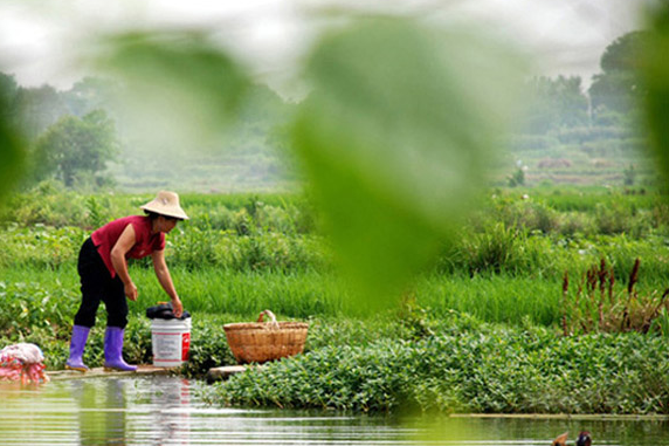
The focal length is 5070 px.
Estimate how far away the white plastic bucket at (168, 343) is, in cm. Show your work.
Edge pixels: (171, 318), (171, 367)
Real span ≈ 37.1 cm
Span in pixels = 367 - 318 = 49 px
Depth = focal length × real span / span in pixels = 5070 × 37.1 / 49 = 3838.7 cm
